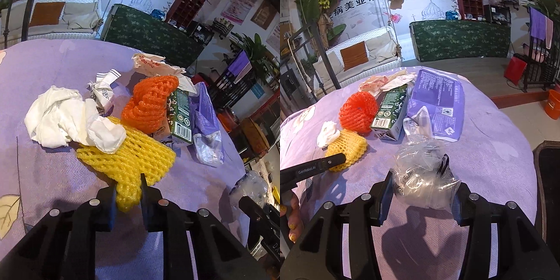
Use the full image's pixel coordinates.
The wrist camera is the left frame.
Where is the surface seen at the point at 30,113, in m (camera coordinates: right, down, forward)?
(-0.111, -0.029, 0.099)

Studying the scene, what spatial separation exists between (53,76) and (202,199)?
286mm

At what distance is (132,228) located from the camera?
0.101m

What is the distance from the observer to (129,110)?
5.65 inches

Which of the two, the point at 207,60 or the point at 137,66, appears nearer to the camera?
the point at 137,66

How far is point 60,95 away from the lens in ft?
0.355

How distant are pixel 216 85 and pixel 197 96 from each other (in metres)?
1.454

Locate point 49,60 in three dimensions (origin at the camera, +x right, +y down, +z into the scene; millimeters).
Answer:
(-159, -145, 164)

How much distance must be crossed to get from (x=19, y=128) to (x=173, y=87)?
179 millimetres

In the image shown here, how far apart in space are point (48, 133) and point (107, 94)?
84 mm

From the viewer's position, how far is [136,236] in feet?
0.319

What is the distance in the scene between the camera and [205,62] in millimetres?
2173

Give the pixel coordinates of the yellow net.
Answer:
(129, 159)

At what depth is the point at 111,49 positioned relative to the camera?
250mm

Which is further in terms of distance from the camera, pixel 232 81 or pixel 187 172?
pixel 232 81

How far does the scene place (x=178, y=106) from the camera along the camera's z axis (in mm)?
184

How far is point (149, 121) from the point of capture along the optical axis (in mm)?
142
